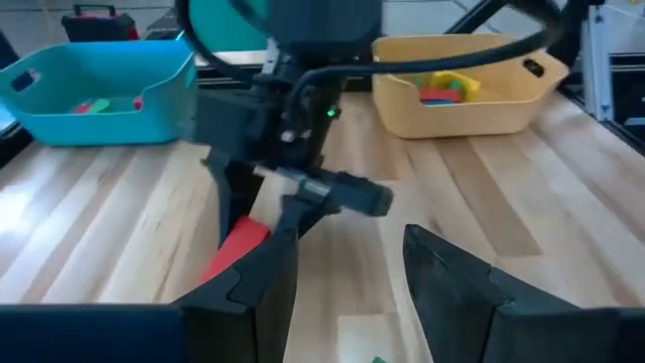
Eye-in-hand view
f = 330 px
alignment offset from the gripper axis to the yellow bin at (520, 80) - right: 9.8 in, up: 1.5 in
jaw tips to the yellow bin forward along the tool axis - 14.0 in
